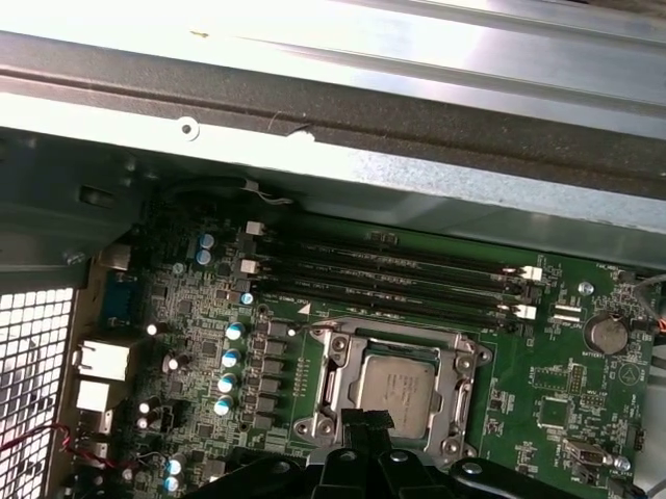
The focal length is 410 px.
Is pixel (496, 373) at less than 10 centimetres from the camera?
No.

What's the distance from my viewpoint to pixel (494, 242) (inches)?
8.7 inches.

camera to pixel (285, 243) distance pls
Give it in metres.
0.229 metres.

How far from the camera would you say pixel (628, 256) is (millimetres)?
209 millimetres.

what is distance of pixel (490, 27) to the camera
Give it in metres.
0.256 metres.

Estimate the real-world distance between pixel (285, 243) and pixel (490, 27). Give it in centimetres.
18.7 centimetres.

